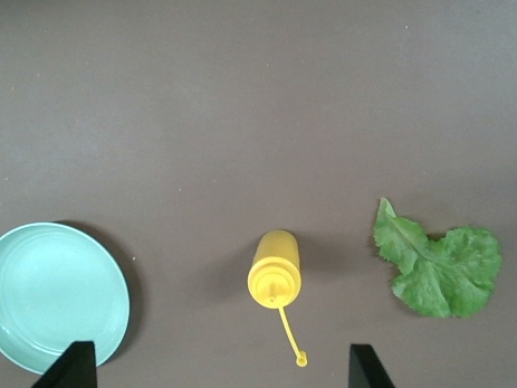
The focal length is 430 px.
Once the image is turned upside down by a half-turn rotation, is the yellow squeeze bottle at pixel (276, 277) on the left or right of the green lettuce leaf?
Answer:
Right
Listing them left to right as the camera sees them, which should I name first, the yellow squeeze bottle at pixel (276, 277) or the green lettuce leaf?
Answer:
The yellow squeeze bottle
